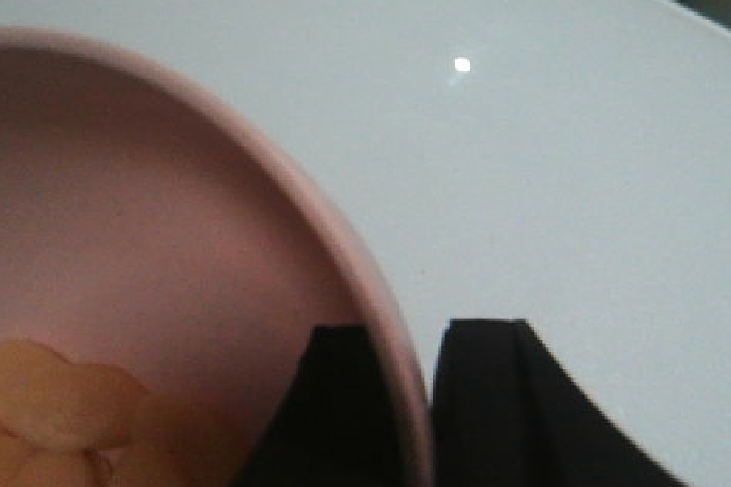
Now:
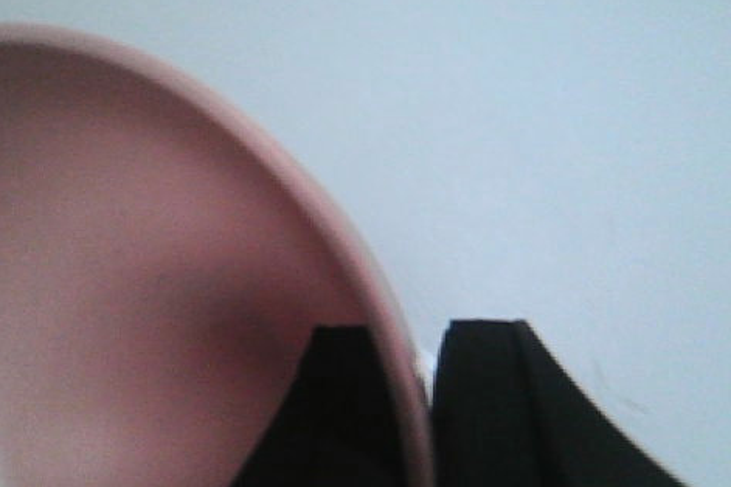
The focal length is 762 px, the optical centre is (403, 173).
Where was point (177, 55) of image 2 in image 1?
[364, 158]
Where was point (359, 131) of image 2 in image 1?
[568, 289]
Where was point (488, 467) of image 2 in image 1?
on the gripper
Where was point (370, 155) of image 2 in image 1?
[581, 323]
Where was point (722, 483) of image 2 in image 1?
out of view
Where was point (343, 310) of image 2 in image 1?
moved
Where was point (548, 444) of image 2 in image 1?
on the gripper
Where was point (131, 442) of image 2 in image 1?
out of view
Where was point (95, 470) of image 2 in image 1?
out of view
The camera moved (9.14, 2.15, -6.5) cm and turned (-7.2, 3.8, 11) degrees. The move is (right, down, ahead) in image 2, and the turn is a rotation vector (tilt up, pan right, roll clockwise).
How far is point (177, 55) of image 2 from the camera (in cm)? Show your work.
In image 1: (364, 158)
Lens distortion: small
Without the rotation = (364, 158) rotated by (7.2, -3.8, -11) degrees = (301, 74)
Disparity in x = 301 - 177 = 124 px
Pixels from centre = 301 - 403 = -102 px
Depth = (focal length * move right - pixels from centre * move ahead) / disparity = (762 * 9.14 - (-102) * (-6.5)) / 124 = (6964.68 - 663) / 124 = 6301.68 / 124 = 50.8 cm
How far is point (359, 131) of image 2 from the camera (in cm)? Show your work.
In image 1: (568, 289)
Lens distortion: small
Without the rotation = (568, 289) rotated by (7.2, -3.8, -11) degrees = (524, 164)
Disparity in x = 524 - 359 = 165 px
Pixels from centre = 524 - 403 = 121 px
Depth = (focal length * move right - pixels from centre * move ahead) / disparity = (762 * 9.14 - 121 * (-6.5)) / 165 = (6964.68 - (-786.5)) / 165 = 7751.18 / 165 = 47.0 cm
